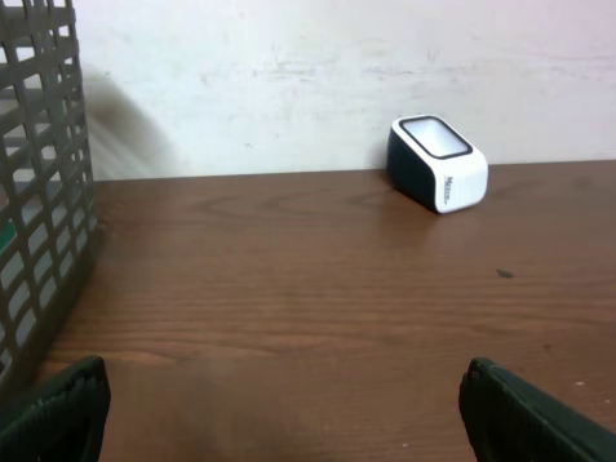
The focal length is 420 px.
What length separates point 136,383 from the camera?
0.948 ft

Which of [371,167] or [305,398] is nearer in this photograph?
[305,398]

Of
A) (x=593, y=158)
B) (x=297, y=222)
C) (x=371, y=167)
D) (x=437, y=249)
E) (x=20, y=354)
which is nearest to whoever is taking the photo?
(x=20, y=354)

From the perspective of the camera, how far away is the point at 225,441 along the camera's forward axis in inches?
10.09

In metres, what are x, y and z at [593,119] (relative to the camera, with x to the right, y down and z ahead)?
(0.435, -0.171, 0.662)

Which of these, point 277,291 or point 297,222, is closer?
point 277,291

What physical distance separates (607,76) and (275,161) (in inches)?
19.59

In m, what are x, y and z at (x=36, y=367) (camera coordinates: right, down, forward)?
(-0.199, 0.100, 0.293)

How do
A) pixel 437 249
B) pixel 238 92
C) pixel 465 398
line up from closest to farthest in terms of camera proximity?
pixel 465 398
pixel 437 249
pixel 238 92

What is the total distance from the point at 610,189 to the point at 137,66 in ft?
2.170

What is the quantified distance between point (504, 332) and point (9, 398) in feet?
1.193

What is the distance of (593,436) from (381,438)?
0.225 m

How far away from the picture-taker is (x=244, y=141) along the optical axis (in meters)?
0.595

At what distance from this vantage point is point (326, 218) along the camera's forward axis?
0.504m

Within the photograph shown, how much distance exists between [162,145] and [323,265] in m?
0.313

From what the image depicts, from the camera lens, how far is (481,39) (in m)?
0.575

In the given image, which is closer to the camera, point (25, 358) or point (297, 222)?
point (25, 358)

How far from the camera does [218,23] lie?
0.515 metres

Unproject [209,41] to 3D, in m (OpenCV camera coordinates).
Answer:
(-0.125, -0.240, 0.523)

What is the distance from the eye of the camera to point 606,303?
0.387 meters

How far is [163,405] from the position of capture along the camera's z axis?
0.275m

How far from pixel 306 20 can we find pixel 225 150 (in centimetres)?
20.3

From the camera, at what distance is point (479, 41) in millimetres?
576
